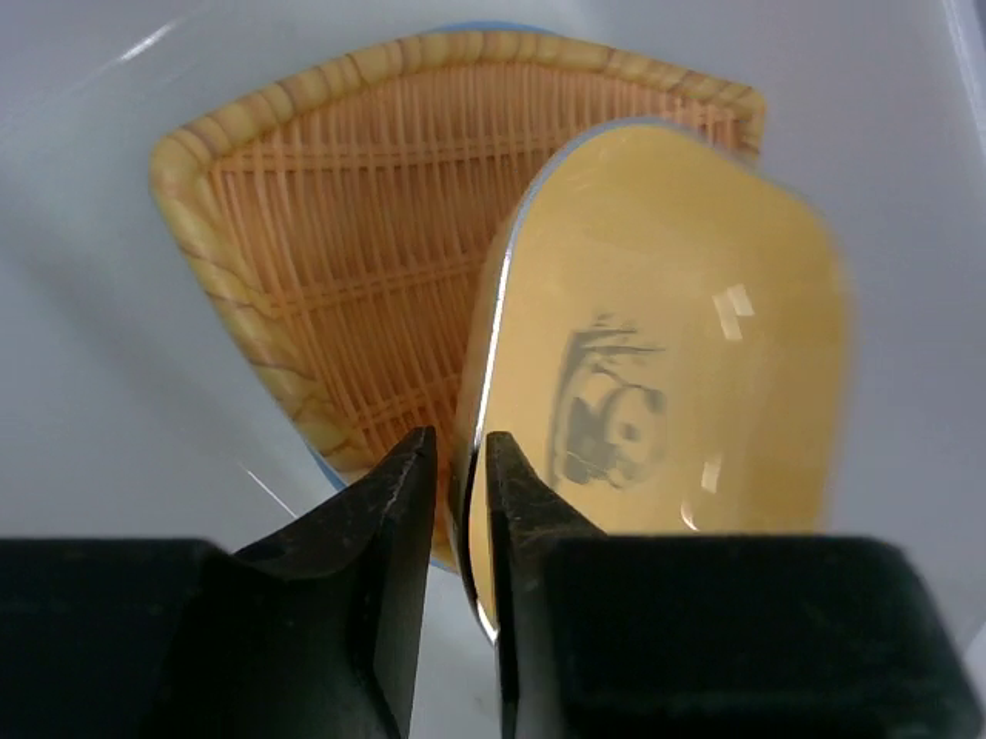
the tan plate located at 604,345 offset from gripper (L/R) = 4.9 centimeters right
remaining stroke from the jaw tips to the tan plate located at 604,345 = 6.5 centimeters
